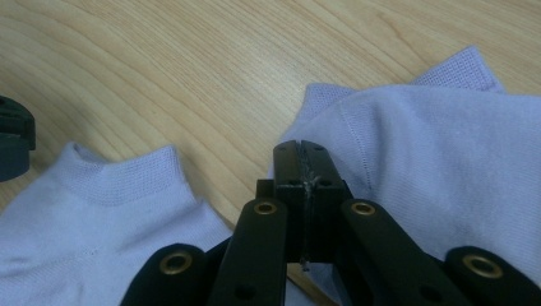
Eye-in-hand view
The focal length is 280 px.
Q: How far from the camera would you say the point at column 351, row 188 is? Report lengths in metres. Number only.
A: 0.095
Q: Depth to the point at column 93, row 292, please. Report lengths in metres. Number only.
A: 0.106
Q: What is the depth value of the point at column 147, row 137? Report lengths in metres. Number only.
A: 0.130
Q: quick q: the point at column 318, row 162 farther from cam than the point at column 91, row 63?
A: no
Q: Find the real distance, not the image one, between the point at column 93, row 292 and the point at column 147, row 137. Report lengths in metres. Number only.
A: 0.067
